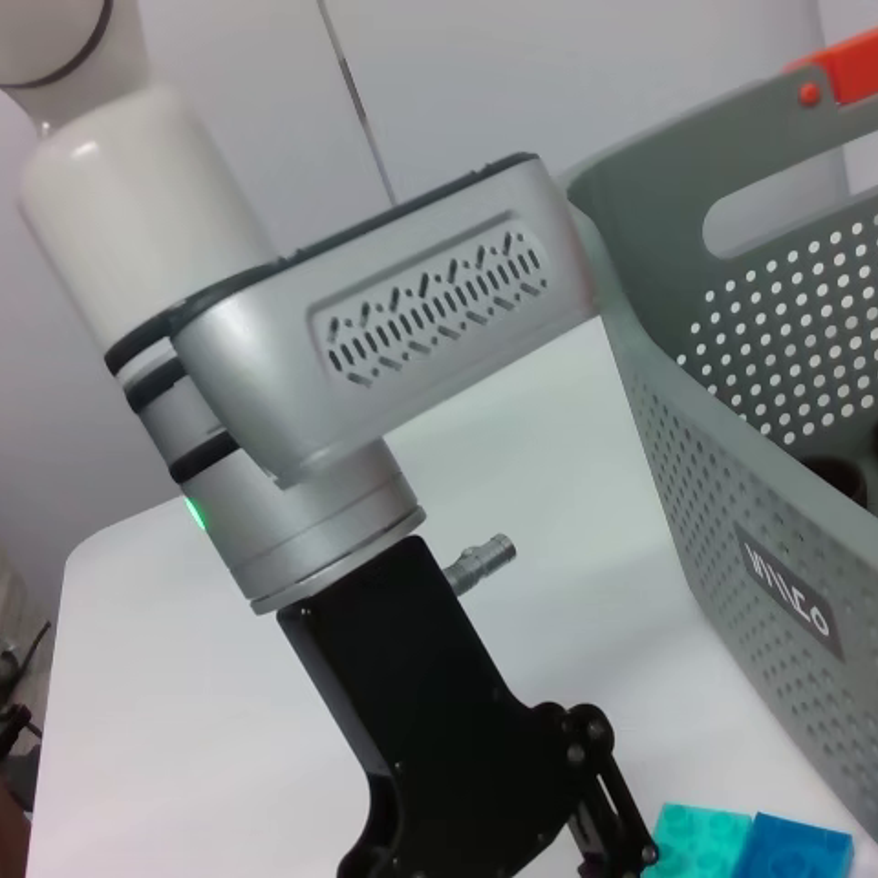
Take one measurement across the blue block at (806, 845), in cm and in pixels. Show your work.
True span ≈ 3.3 cm
Edge pixels: (745, 845), (853, 845)
Span in pixels = 853 - 745 = 108 px
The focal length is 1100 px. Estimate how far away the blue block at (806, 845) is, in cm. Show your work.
Depth = focal length × true span / span in pixels = 1100 × 3.3 / 108 = 33.6 cm
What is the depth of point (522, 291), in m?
0.29
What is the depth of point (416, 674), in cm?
30.1
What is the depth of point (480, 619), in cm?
51.5
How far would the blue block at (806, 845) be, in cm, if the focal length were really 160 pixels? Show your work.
Depth = focal length × true span / span in pixels = 160 × 3.3 / 108 = 4.9 cm
